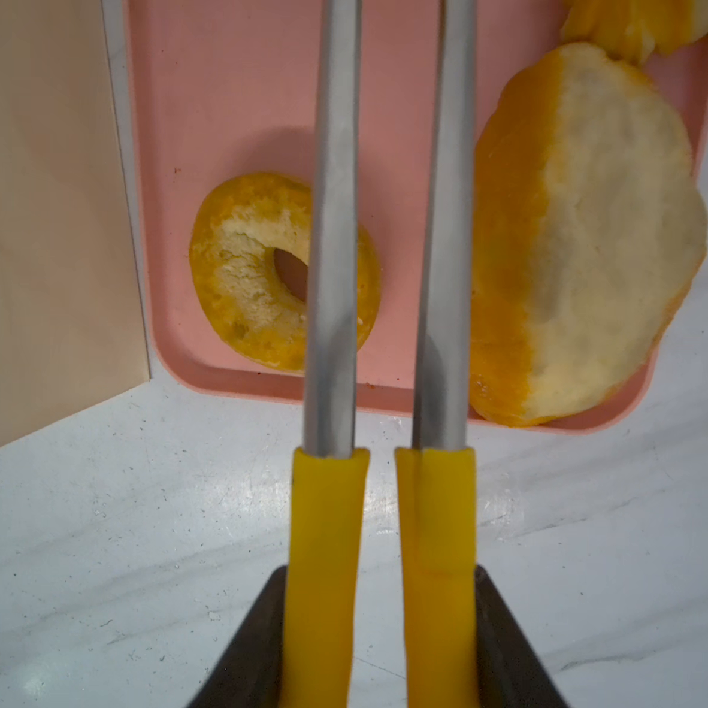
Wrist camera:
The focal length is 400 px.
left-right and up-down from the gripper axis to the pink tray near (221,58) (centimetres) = 8.1 to the left; 12.4 up
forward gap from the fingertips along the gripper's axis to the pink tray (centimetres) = 18.0
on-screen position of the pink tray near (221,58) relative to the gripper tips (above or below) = above
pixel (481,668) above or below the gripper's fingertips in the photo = below
